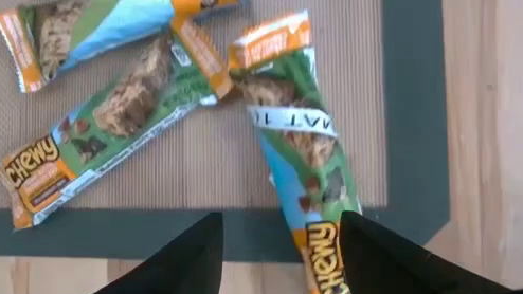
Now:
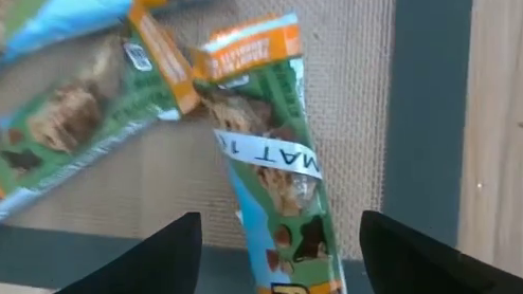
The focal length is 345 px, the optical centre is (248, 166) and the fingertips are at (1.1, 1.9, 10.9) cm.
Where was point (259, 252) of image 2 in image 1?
[292, 201]
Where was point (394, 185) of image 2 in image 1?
[394, 142]
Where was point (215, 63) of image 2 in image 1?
[246, 54]
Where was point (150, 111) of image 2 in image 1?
[193, 98]
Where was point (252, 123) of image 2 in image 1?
[280, 97]
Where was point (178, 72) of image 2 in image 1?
[213, 65]
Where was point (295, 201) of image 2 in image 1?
[320, 155]
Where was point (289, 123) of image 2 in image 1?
[308, 96]
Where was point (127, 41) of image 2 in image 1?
[171, 43]
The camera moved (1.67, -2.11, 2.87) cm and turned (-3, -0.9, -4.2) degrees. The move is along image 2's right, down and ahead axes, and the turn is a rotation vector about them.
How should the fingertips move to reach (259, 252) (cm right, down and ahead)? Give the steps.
Same point in image 1: (292, 201)
Lens distortion: small
With the camera's turn undone = (292, 201) rotated by (3, 0.9, 4.2) degrees = (295, 186)
Parallax in y = 186 - 252 = -66 px
Pixels from centre = 186 - 166 = 20 px
Depth = (focal length * move down - pixels from centre * move ahead) / parallax = (345 * (-2.11) - 20 * 2.87) / (-66) = (-727.95 - 57.4) / (-66) = -785.35 / (-66) = 11.9 cm
Right of the camera = (x - centre x) * depth / focal length = (259 - 248) * 11.9 / 345 = 0.4 cm
Down from the camera = (y - centre y) * depth / focal length = (252 - 166) * 11.9 / 345 = 3.0 cm
Offset = (right, down, depth) - fingertips = (0.4, 3.0, 11.9) - (1.1, 1.9, 10.9) = (-0.7, 1.1, 1.0) cm
Between the fingers? maybe
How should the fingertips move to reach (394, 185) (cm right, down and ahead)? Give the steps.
Same point in image 1: (394, 142)
Lens distortion: small
With the camera's turn undone = (394, 142) rotated by (3, 0.9, 4.2) degrees = (403, 135)
Parallax in y = 135 - 185 = -50 px
Pixels from centre = 135 - 166 = -31 px
Depth = (focal length * move down - pixels from centre * move ahead) / parallax = (345 * (-2.11) - (-31) * 2.87) / (-50) = (-727.95 - (-88.97)) / (-50) = -638.98 / (-50) = 12.8 cm
Right of the camera = (x - centre x) * depth / focal length = (394 - 248) * 12.8 / 345 = 5.4 cm
Down from the camera = (y - centre y) * depth / focal length = (185 - 166) * 12.8 / 345 = 0.7 cm
Offset = (right, down, depth) - fingertips = (5.4, 0.7, 12.8) - (1.1, 1.9, 10.9) = (4.3, -1.2, 1.9) cm
Between the fingers? no
